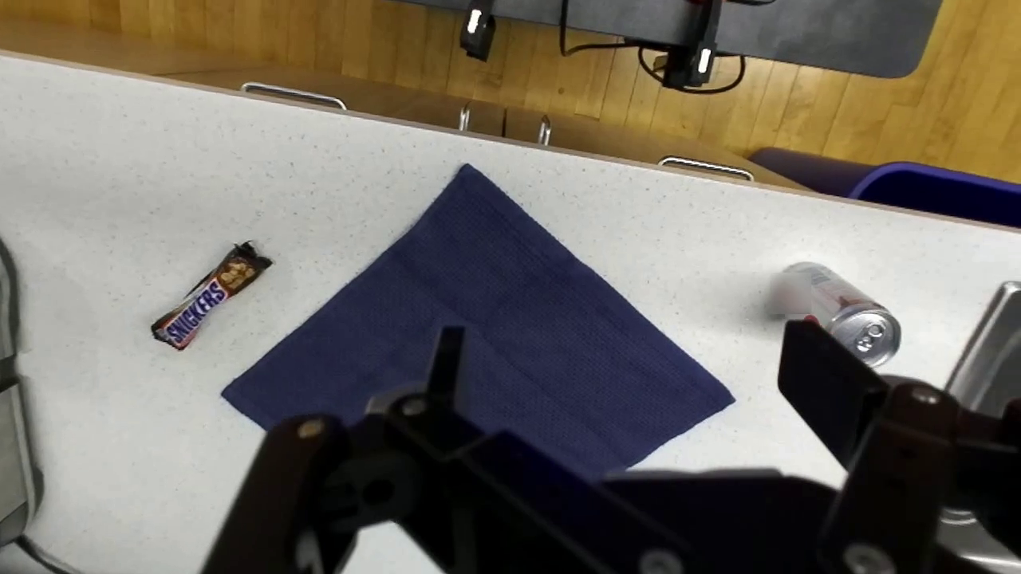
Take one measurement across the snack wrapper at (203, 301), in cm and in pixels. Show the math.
Physical span ~ 11.5 cm
Edge pixels: (162, 341), (257, 251)
Span in the image = sqrt((257 - 162)**2 + (341 - 251)**2) = 131 px
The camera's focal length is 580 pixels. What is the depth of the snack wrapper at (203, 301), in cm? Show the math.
Depth = focal length * physical span / span in the image = 580 * 11.5 / 131 = 50.9 cm
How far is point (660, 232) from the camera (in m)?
0.50
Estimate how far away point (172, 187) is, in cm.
48.5
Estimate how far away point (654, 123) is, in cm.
140.6
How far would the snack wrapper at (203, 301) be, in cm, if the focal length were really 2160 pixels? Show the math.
Depth = focal length * physical span / span in the image = 2160 * 11.5 / 131 = 189.6 cm
